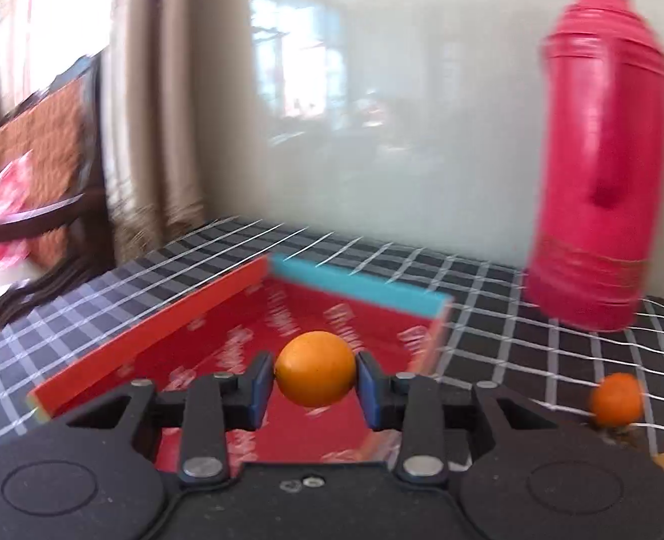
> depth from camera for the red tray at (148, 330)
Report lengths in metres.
0.228 m
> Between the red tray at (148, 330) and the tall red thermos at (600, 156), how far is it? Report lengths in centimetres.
37.2 cm
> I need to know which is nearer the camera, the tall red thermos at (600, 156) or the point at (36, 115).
the tall red thermos at (600, 156)
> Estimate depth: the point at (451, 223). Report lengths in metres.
0.494 m
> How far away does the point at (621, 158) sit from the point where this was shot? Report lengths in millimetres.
239 mm
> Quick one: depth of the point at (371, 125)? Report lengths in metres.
0.502 m
